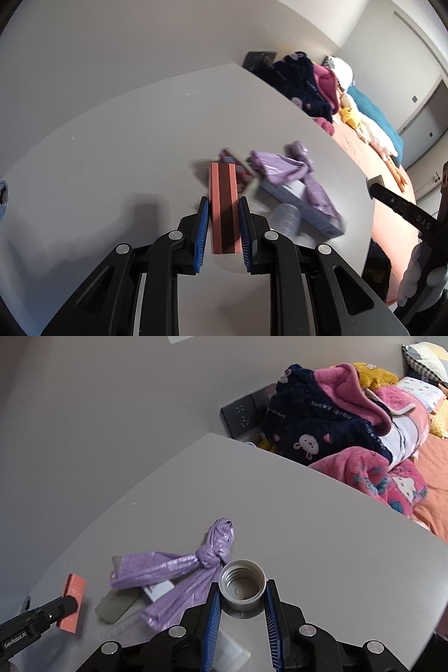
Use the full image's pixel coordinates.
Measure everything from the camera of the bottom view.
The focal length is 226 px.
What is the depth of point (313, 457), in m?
0.400
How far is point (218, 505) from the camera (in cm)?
29.9
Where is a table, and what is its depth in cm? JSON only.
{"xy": [316, 521], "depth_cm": 23.7}
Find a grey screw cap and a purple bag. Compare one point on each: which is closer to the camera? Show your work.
Grey screw cap: pixel (242, 585), depth: about 11.8 cm
Purple bag: pixel (184, 569), depth: about 21.4 cm
Compare the depths: 11.8 < 21.4
Closer to the camera: grey screw cap
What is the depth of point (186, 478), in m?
0.365
